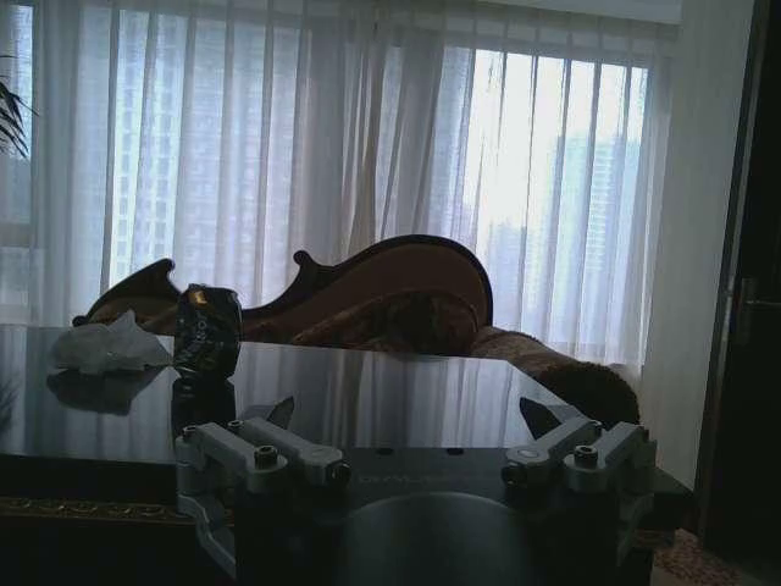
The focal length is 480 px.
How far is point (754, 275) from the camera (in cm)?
161.9
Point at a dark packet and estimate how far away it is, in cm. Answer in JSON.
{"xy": [208, 341], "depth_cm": 48.7}
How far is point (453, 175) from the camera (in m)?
2.564
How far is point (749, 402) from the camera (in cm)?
164.7
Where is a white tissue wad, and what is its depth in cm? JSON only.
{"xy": [93, 348], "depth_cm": 48.7}
